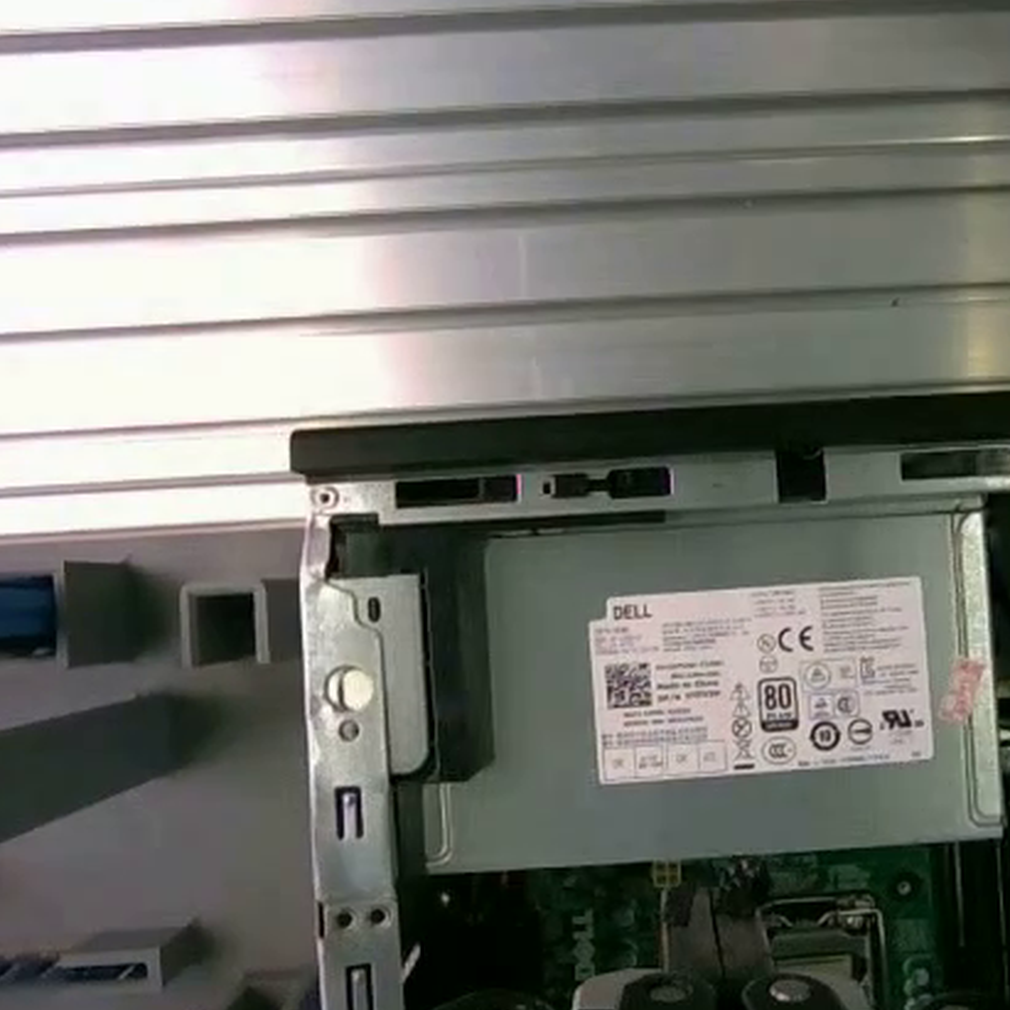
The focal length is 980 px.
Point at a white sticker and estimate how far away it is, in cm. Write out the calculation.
Position in the image: (760, 679)
Opposite edges: (595, 692), (926, 668)
Size in pixels = √((926 − 595)² + (692 − 668)²) = 332 px
Real size ≈ 7.6 cm
Depth = focal length × real size / size in pixels = 980 × 7.6 / 332 = 22.4 cm
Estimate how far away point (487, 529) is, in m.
0.219
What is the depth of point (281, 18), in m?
0.384
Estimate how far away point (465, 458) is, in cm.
21.1
